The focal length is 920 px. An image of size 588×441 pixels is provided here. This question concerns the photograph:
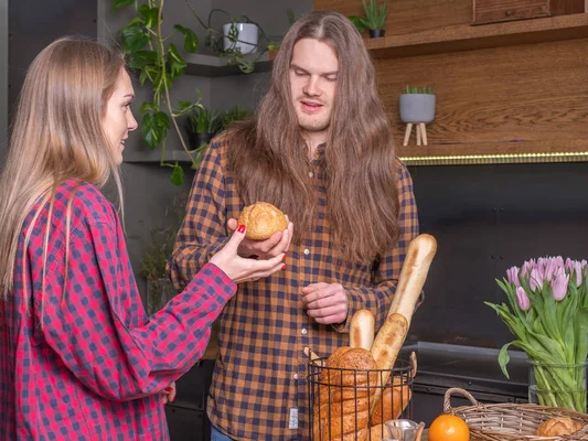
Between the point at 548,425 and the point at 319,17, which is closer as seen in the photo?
the point at 548,425

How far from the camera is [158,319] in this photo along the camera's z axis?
140 cm

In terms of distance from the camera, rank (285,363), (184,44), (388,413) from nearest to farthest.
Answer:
(388,413) → (285,363) → (184,44)

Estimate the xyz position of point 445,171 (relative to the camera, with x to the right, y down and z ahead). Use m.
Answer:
(0.53, -0.17, 3.20)

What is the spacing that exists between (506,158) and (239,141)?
1.20 m

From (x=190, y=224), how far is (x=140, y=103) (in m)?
1.81

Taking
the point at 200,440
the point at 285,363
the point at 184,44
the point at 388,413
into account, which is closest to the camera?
the point at 388,413

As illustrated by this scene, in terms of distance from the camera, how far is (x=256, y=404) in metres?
1.91

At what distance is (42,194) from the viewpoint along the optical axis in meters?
1.37

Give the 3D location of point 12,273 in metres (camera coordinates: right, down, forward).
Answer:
(-0.42, 0.08, 1.35)

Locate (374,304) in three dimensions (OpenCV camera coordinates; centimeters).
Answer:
(17, 18, 195)

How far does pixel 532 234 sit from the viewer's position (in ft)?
9.88

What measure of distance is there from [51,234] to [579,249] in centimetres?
201

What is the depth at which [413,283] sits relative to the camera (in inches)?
69.5

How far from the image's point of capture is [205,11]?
3933 millimetres

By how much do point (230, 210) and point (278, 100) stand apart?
270 mm

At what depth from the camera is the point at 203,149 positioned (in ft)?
11.7

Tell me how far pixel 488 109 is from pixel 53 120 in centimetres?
188

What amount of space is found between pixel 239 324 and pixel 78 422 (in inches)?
25.5

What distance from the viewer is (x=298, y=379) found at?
6.33 feet

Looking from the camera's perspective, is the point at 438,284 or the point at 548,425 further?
the point at 438,284

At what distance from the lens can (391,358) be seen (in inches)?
63.4
